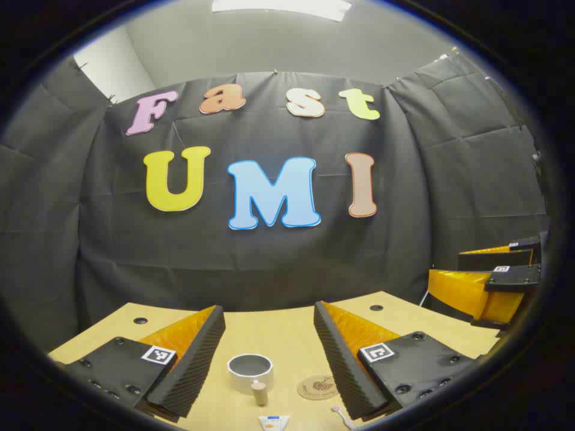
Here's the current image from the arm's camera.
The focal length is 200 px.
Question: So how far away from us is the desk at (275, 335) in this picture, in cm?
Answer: The desk at (275, 335) sits about 46.6 centimeters away.

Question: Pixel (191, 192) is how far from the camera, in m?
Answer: I'd say 0.692 meters.

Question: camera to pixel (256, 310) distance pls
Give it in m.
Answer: About 0.697 meters.

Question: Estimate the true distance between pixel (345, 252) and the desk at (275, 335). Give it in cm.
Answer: Close to 46.6 centimeters.

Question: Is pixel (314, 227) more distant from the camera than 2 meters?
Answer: nope

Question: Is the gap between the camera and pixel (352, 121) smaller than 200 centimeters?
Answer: yep

